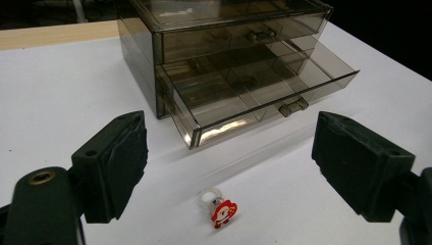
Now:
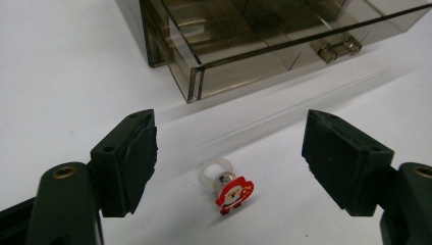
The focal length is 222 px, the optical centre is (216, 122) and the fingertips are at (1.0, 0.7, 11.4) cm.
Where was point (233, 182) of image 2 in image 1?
[223, 203]
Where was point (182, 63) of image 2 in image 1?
[182, 116]
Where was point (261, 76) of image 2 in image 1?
[240, 126]
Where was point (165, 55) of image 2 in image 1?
[169, 109]
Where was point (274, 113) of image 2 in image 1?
[252, 152]
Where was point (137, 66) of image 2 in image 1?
[147, 119]
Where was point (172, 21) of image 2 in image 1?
[176, 91]
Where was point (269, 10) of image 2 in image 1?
[245, 75]
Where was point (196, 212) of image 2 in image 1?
[196, 228]
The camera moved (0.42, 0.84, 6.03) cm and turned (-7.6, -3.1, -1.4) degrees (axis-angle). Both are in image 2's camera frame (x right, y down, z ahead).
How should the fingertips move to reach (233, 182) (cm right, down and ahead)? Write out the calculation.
In image 1: (223, 203)
Lens distortion: small, but the parallax is too slight for a reliable depth
Estimated depth ≈ 11.5 cm
Right of the camera = (x - centre x) · depth / focal length = (233 - 216) · 11.5 / 222 = 0.9 cm
Down from the camera = (y - centre y) · depth / focal length = (182 - 122) · 11.5 / 222 = 3.1 cm
Offset = (right, down, depth) - fingertips = (0.9, 3.1, 11.5) - (1.0, 0.7, 11.4) = (-0.1, 2.4, 0.1) cm
Is that point where the fingertips would close? no
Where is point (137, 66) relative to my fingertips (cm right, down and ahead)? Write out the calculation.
In image 1: (147, 119)
Lens distortion: small
With the camera's turn undone = (147, 119) rotated by (7.6, 3.1, 1.4) degrees = (160, 88)
Disparity in x = 160 - 137 = 23 px
Pixels from centre = 160 - 216 = -56 px
Depth = (focal length · move right - pixels from centre · move ahead) / disparity = (222 · 0.42 - (-56) · 6.03) / 23 = (93.24 - (-337.68)) / 23 = 430.92 / 23 = 18.7 cm
Right of the camera = (x - centre x) · depth / focal length = (137 - 216) · 18.7 / 222 = -6.7 cm
Down from the camera = (y - centre y) · depth / focal length = (66 - 122) · 18.7 / 222 = -4.7 cm
Offset = (right, down, depth) - fingertips = (-6.7, -4.7, 18.7) - (1.0, 0.7, 11.4) = (-7.7, -5.4, 7.3) cm
Is that point where the fingertips would close? no
